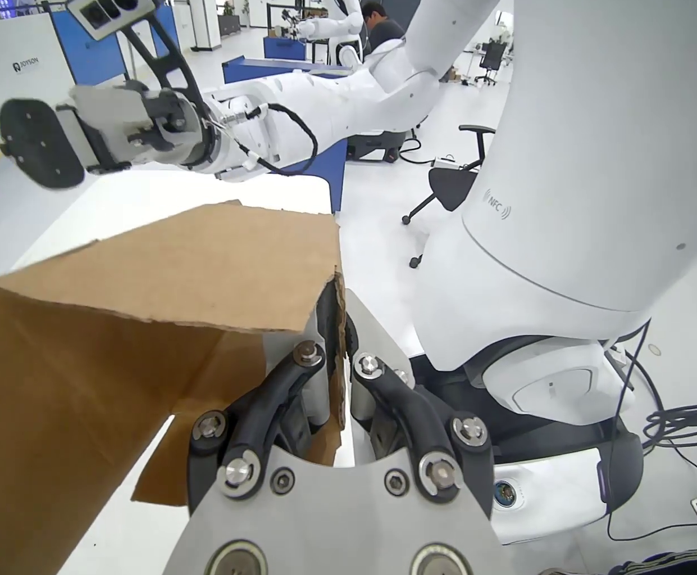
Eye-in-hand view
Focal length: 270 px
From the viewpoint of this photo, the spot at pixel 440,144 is 10.1 feet away.
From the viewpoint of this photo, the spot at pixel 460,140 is 10.7 feet away.
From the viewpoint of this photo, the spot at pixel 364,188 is 7.2 feet away.
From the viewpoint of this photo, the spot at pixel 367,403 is 0.3 feet away.
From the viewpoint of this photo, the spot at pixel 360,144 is 7.8 feet away.
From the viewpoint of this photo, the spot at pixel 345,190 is 7.0 feet away.
